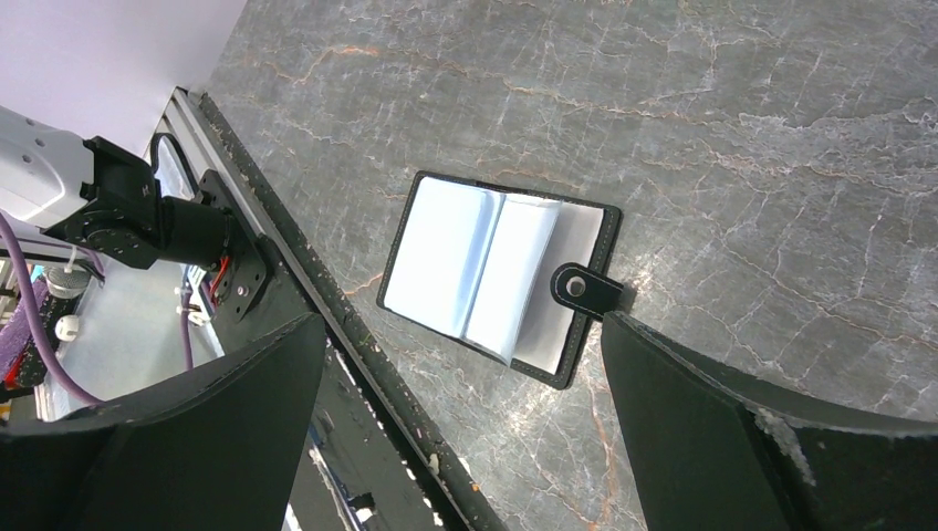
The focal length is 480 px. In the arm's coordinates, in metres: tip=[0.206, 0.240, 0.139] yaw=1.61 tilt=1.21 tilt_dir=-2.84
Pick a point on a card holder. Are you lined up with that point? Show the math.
Card holder: pixel (487, 238)
Where the gripper would land, going straight down: (606, 347)
Gap right in the picture ≈ -0.066 m
Gap up in the picture ≈ 0.070 m
Picture right, in the arm's axes = (cos(yaw), sin(yaw)) = (cos(1.61), sin(1.61)) = (-0.039, 0.999)
Picture up, in the arm's axes = (-sin(yaw), cos(yaw)) = (-0.999, -0.039)
Move = gap right * picture right + gap up * picture up = -0.066 * (-0.039, 0.999) + 0.070 * (-0.999, -0.039) = (-0.067, -0.069) m
Goal = tip + move = (0.206, 0.240) + (-0.067, -0.069) = (0.139, 0.171) m
Distance to move = sqrt((-0.067)^2 + (-0.069)^2) = 0.096 m
Lined up (within 0.02 m)? 0.096 >= 0.02, so no
